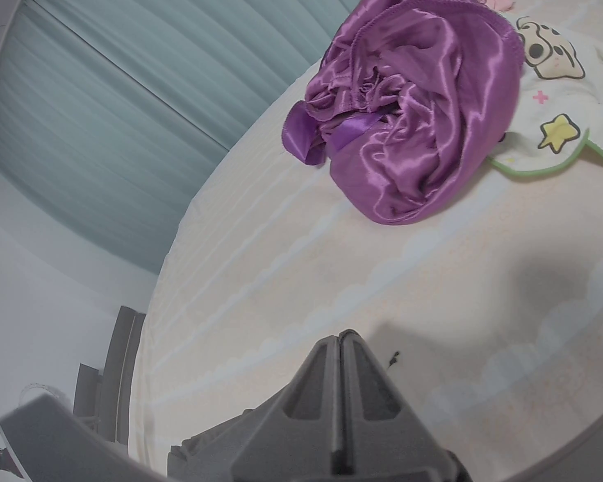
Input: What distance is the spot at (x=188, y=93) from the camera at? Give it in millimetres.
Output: 1087
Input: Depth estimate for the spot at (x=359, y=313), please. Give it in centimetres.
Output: 12.2
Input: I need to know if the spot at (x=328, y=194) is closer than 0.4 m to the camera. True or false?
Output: True.
